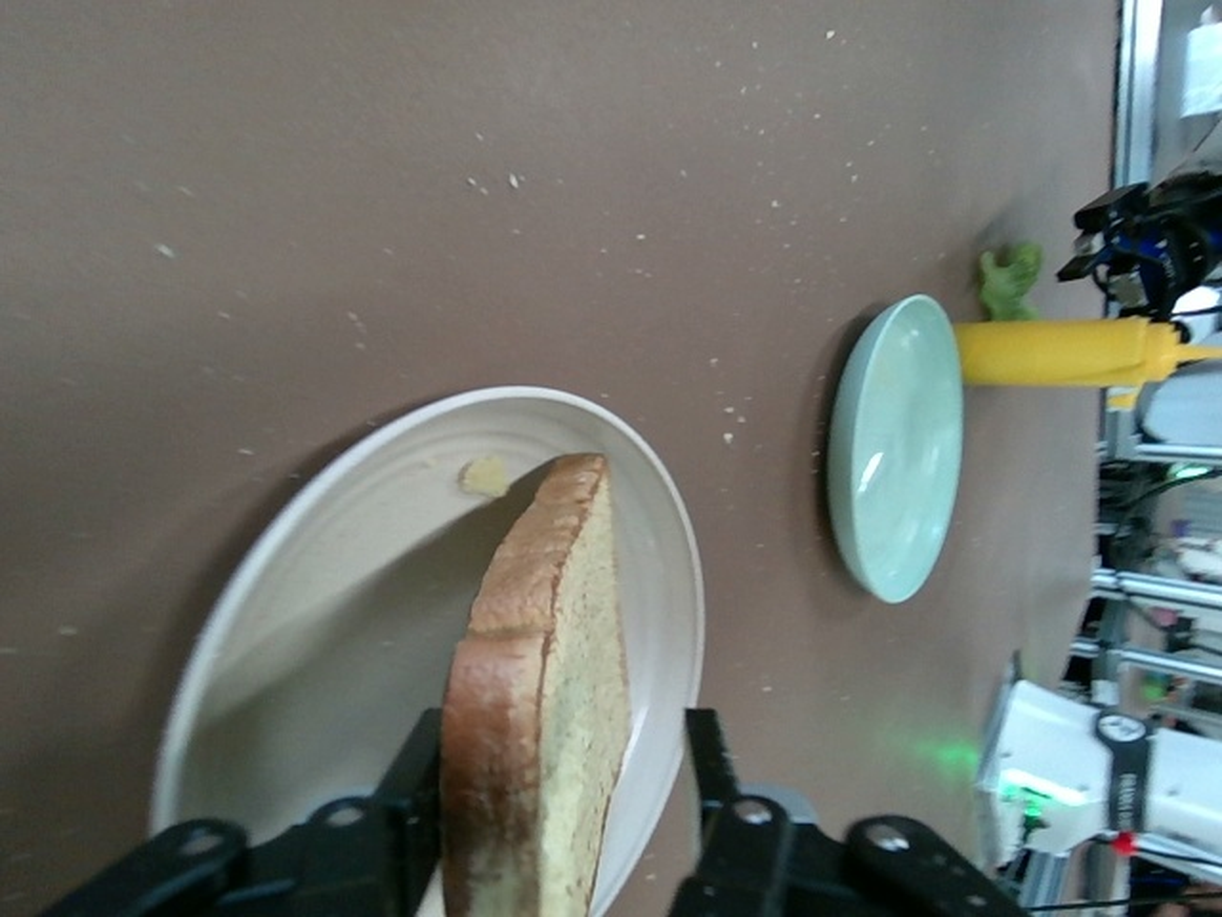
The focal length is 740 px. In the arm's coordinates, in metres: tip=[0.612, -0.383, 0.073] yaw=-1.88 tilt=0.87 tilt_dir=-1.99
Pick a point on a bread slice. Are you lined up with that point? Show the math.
Bread slice: pixel (545, 709)
Going straight down, the gripper lands at: (569, 746)
Error right in the picture ≈ -0.019 m
Error up in the picture ≈ 0.021 m
Picture right, in the arm's axes = (cos(yaw), sin(yaw)) = (cos(-1.88), sin(-1.88)) = (-0.304, -0.953)
Picture up, in the arm's axes = (-sin(yaw), cos(yaw)) = (0.953, -0.304)
Move = error right × picture right + error up × picture up = -0.019 × (-0.304, -0.953) + 0.021 × (0.953, -0.304) = (0.026, 0.012) m
Goal = tip + move = (0.612, -0.383) + (0.026, 0.012) = (0.638, -0.371) m
Distance to move = √(0.026² + 0.012²) = 0.029 m
Lined up (within 0.02 m)? 0.029 ≥ 0.02, so no
